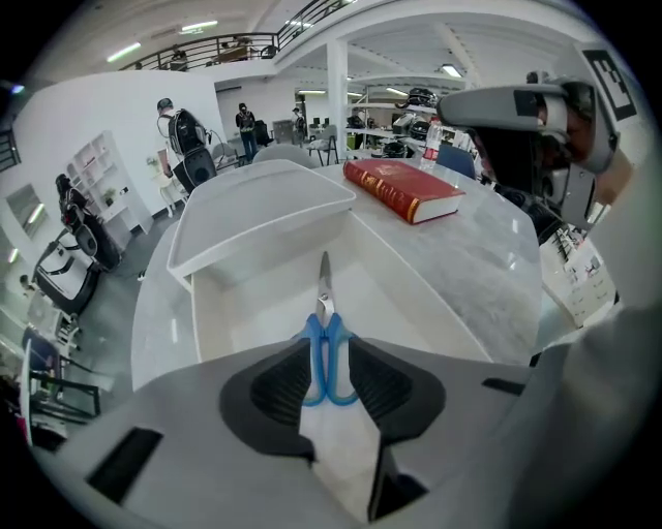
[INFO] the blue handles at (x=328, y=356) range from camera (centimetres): 12.1
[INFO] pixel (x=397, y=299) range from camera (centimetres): 14.4
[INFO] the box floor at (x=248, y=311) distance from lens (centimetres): 14.6
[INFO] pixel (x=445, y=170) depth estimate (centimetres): 56.9
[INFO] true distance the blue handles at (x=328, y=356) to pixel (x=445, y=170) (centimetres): 86.3
